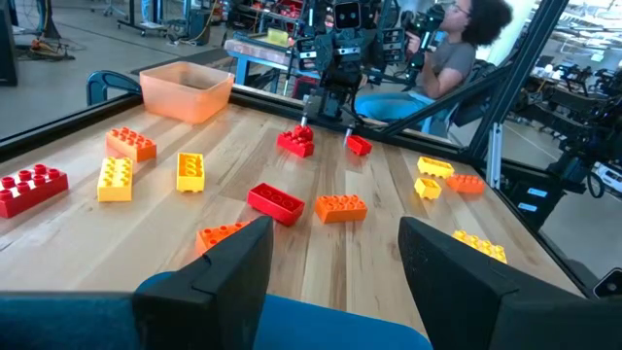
[request] Suppose a check flags an error unless the yellow block at 115,175 sits left of the gripper from the camera's view. Would the check pass?
[reply] yes
[request] Which of the two gets the smaller horizontal pixel coordinate, the red block at 40,183 or the orange two-by-four block at 337,208?
[reply] the red block
[request] Suppose a robot labels objects in order along a horizontal pass, and the orange two-by-four block at 337,208 gets an earlier label than the red block at 40,183. Did it start at the left or right?
[reply] right
[request] Would shifting the gripper slightly rightward, as seen by the camera, bring it nearer to the yellow block at 115,175?
[reply] no
